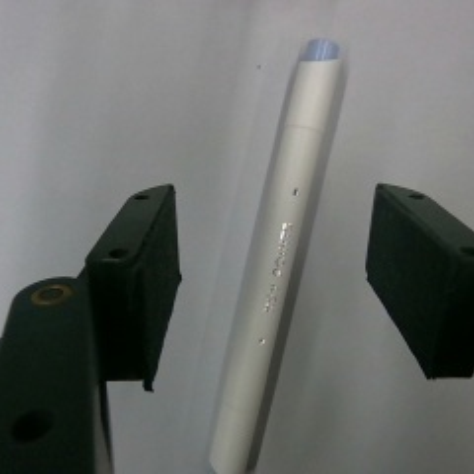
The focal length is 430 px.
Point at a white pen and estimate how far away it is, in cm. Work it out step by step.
Position in the image: (281, 267)
Edge pixels: (251, 251), (293, 261)
Size in the image = sqrt((293 - 251)^2 + (261 - 251)^2) = 43 px
Real size: about 1.5 cm
Distance = focal length * real size / size in the image = 430 * 1.5 / 43 = 15.0 cm
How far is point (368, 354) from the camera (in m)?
0.143
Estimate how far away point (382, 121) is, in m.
0.140
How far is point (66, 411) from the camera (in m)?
0.051
